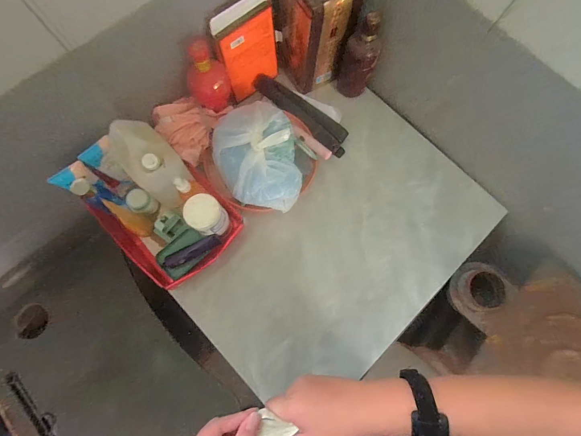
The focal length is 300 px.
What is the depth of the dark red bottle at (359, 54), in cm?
78.1
